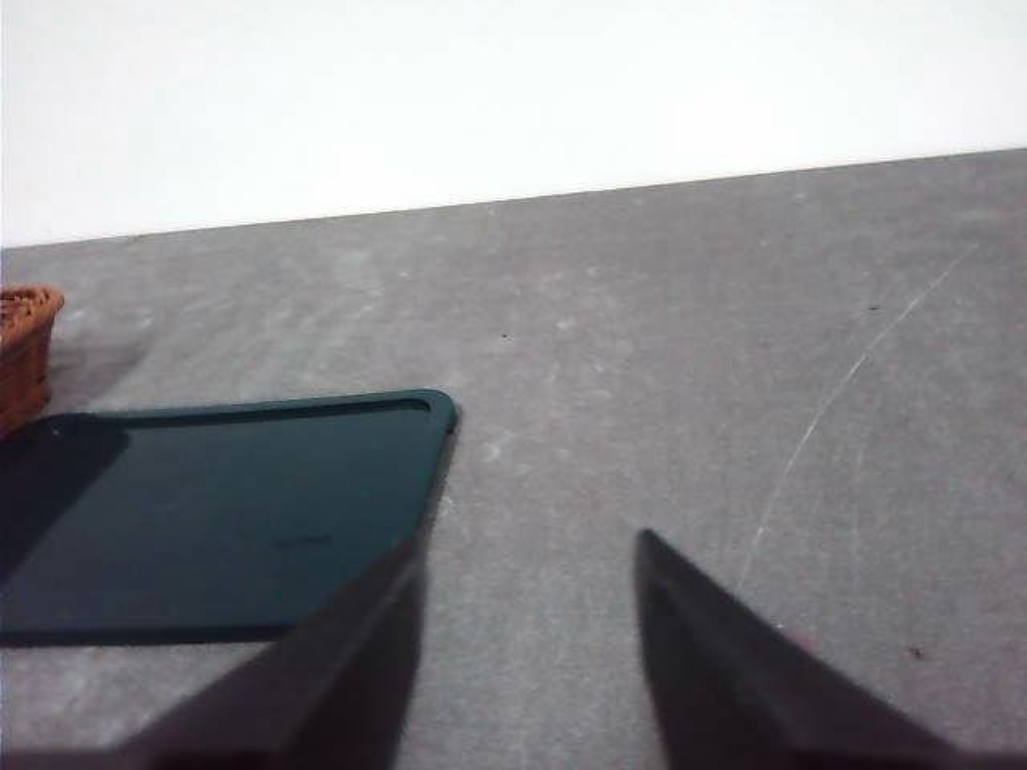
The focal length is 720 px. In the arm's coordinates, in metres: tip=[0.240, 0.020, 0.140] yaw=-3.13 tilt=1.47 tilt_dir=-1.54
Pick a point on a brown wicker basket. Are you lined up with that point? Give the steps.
Brown wicker basket: at (29, 308)
Where the gripper would land if lowered straight down: below the image
Offset right in the image ≈ -0.308 m
Offset up in the image ≈ 0.312 m
Image right, in the arm's axes = (cos(yaw), sin(yaw)) = (cos(-3.13), sin(-3.13)) = (-1.000, -0.012)
Image up, in the arm's axes = (-sin(yaw), cos(yaw)) = (0.012, -1.000)
Move = offset right * image right + offset up * image up = -0.308 * (-1.000, -0.012) + 0.312 * (0.012, -1.000) = (0.312, -0.308) m
New position = tip + move = (0.240, 0.020) + (0.312, -0.308) = (0.552, -0.288) m
Length of the move = sqrt(0.312^2 + (-0.308)^2) = 0.438 m
Lined up (within 0.02 m)? 0.438 >= 0.02, so no
